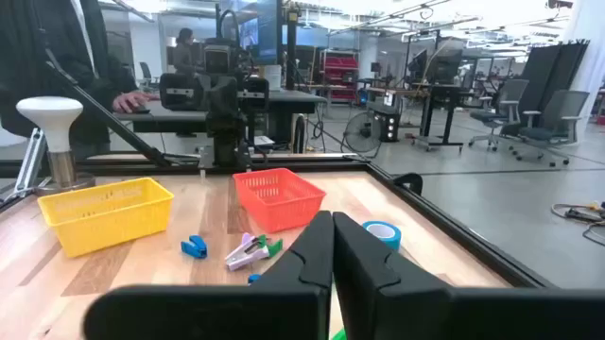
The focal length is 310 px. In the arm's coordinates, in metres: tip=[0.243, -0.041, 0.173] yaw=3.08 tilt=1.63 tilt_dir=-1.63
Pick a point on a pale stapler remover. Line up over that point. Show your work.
Pale stapler remover: pixel (248, 250)
Spot straight below the gripper: below the picture
Offset right in the picture: about -0.075 m
Offset up in the picture: about 0.264 m
Picture right, in the arm's axes = (cos(yaw), sin(yaw)) = (cos(3.08), sin(3.08)) = (-0.998, 0.062)
Picture up, in the arm's axes = (-sin(yaw), cos(yaw)) = (-0.062, -0.998)
Move = offset right * picture right + offset up * picture up = -0.075 * (-0.998, 0.062) + 0.264 * (-0.062, -0.998) = (0.058, -0.268) m
Target = tip + move = (0.243, -0.041) + (0.058, -0.268) = (0.301, -0.309) m
Distance to move = sqrt(0.058^2 + (-0.268)^2) = 0.274 m
Lined up to begin with (within 0.02 m)? 0.274 >= 0.02, so no
